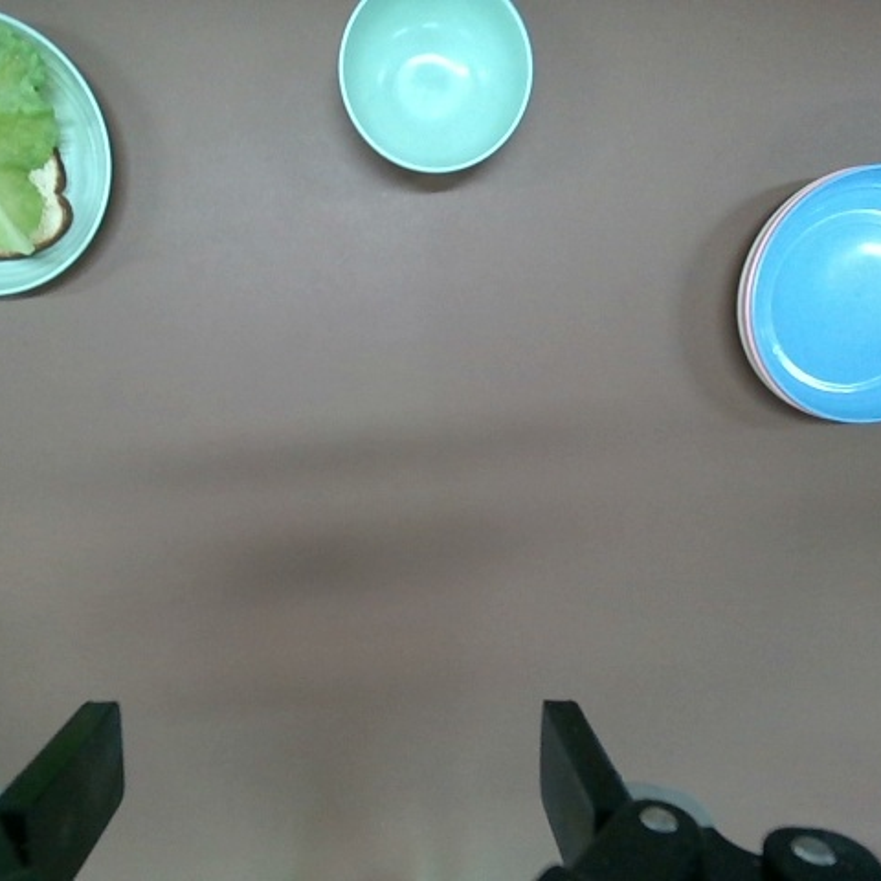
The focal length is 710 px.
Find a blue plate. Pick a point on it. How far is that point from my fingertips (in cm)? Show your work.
Where the fingertips would meet: at (333, 717), depth ~ 16.4 cm
Blue plate: at (859, 292), depth ~ 57.0 cm
Forward = object depth - fingertip depth = 57.0 - 16.4 = 40.6 cm
Right of the fingertips ~ 40.0 cm
Down from the fingertips ~ -18.8 cm
Total distance = sqrt(forward**2 + right**2 + down**2) = sqrt(40.6**2 + 40.0**2 + (-18.8)**2) = 60.0 cm
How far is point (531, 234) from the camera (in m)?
0.56
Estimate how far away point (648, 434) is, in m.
0.60
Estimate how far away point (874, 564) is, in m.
0.63
